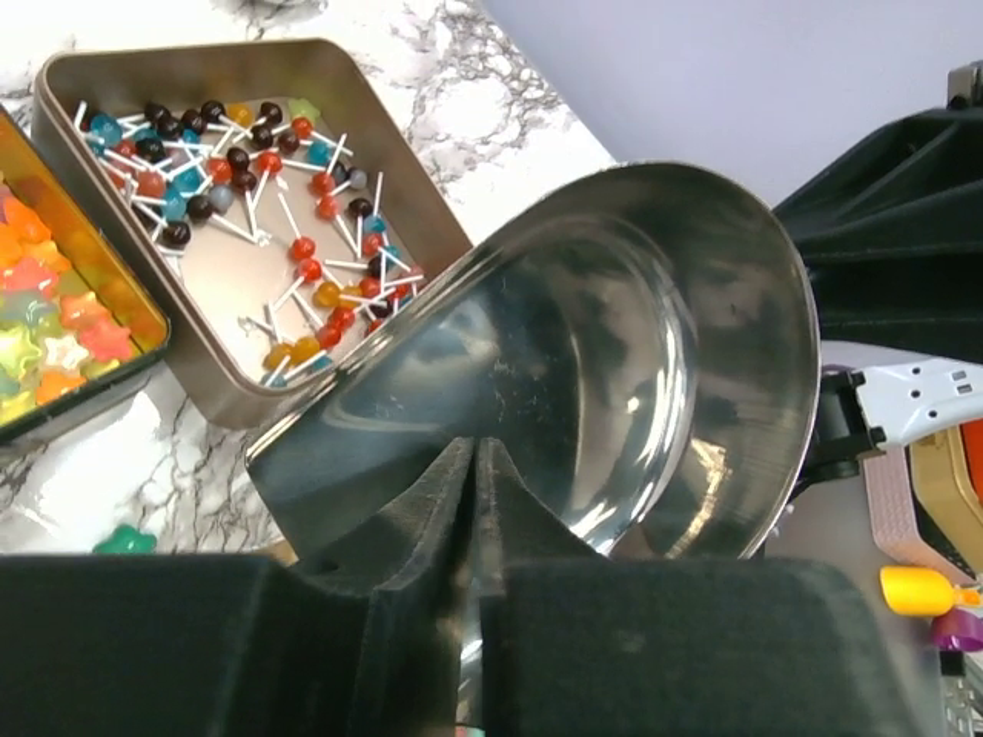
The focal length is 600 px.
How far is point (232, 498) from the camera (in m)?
0.305
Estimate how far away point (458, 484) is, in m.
0.109
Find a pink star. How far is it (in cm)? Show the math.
Location: (108, 341)
Edges: (102, 319), (106, 359)
Size in the image = √((106 − 102)² + (359 − 319)²) = 40 px
True size ≈ 1.9 cm
Depth = focal length × true size ÷ size in the image = 600 × 1.9 ÷ 40 = 28.5 cm
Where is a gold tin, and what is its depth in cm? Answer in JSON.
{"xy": [212, 367], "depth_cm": 27.6}
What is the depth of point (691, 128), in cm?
67.1
